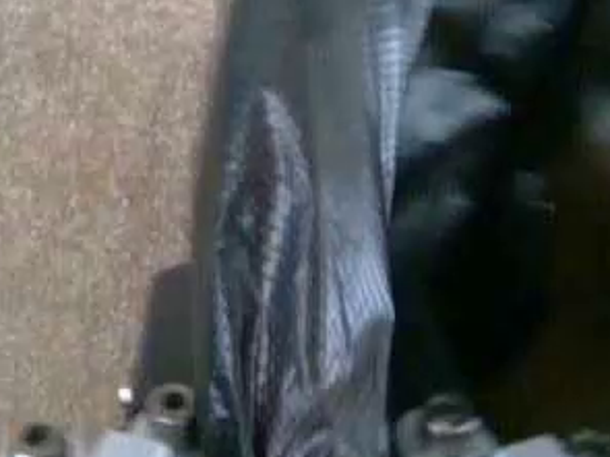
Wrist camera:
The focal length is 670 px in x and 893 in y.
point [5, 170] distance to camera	326 mm
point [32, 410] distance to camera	297 mm
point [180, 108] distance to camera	377 mm
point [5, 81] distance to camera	339 mm
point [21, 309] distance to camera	308 mm
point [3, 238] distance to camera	316 mm
